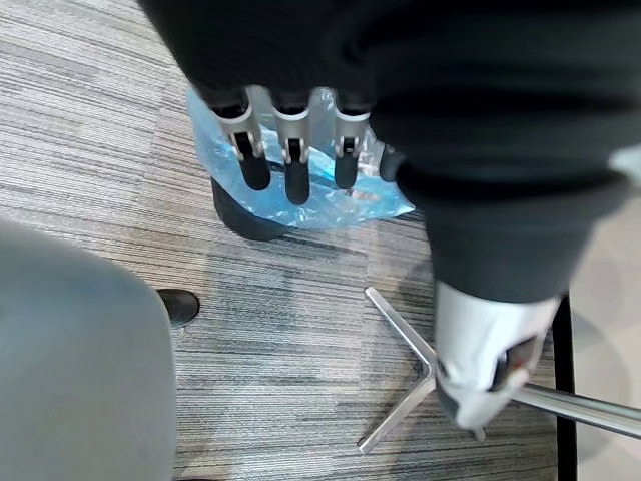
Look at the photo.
depth check: the blue bag @ (331, 205) vs the point at (625, 181), which is farther
Answer in JSON.
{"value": "blue bag @ (331, 205)"}
Need to know if the point at (262, 261) is further from the camera than the point at (395, 219). Answer in JSON.
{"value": false}
Does the point at (406, 397) fall at a range of less than 40 in from the camera? Answer in JSON.
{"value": true}
Let me know the depth of the point at (195, 339). Give it in inches. Answer in JSON.
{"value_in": 20.6}
